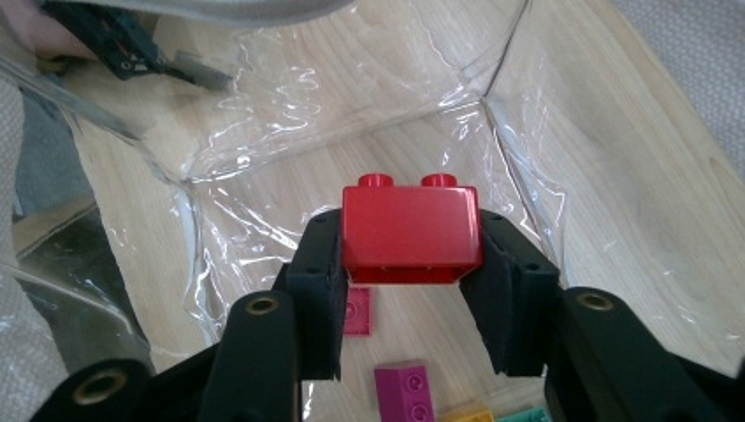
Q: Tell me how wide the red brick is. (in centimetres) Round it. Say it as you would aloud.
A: three centimetres
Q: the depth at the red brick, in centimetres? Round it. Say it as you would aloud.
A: nine centimetres
